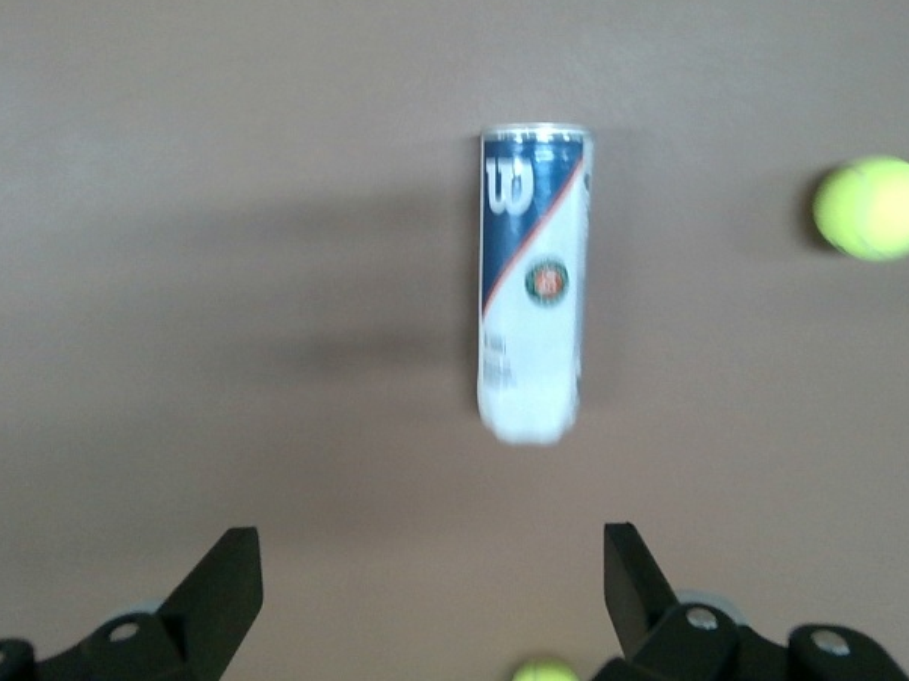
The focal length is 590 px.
With respect to the fingers, the can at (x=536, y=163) is located on the right.
Distance from the fingertips to the tennis ball at (x=876, y=206): 36.1 centimetres.
The fingertips would draw even with the can after a forward move of 20.5 centimetres.
